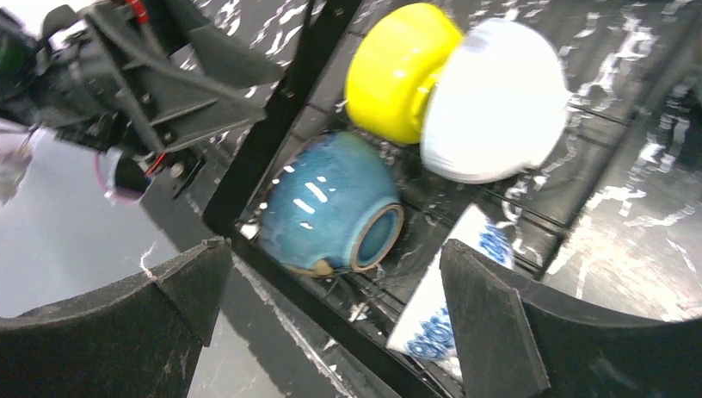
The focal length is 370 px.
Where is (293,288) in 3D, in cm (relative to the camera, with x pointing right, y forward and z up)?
(-5.2, 34.1, -8.1)

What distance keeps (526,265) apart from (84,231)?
0.603 meters

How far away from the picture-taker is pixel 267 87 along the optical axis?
1.481 feet

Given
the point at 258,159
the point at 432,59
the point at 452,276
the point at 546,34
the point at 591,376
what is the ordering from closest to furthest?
the point at 591,376 < the point at 452,276 < the point at 432,59 < the point at 546,34 < the point at 258,159

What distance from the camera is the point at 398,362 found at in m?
0.307

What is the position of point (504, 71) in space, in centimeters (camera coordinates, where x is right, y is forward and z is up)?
(9.1, 22.1, 7.6)

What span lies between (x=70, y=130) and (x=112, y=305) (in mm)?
408

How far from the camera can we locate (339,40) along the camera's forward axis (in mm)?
394

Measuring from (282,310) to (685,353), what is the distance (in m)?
0.372

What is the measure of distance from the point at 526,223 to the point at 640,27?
185 mm

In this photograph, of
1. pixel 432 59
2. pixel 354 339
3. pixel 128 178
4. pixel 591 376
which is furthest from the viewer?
pixel 128 178

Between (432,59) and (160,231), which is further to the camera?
(160,231)

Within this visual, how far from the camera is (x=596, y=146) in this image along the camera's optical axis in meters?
0.299

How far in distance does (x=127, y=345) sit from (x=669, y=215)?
34.1 centimetres

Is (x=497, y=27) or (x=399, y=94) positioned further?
(x=399, y=94)

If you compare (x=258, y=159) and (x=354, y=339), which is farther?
(x=258, y=159)

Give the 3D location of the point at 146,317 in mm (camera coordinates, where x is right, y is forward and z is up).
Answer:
(-48, 88, -28)

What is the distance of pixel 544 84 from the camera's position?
22.6 cm

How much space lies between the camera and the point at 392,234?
30.3 cm

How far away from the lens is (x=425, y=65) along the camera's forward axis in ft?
0.854

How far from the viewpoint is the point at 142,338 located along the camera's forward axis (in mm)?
86

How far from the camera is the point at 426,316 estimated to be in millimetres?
213

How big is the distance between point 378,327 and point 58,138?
39.3 centimetres
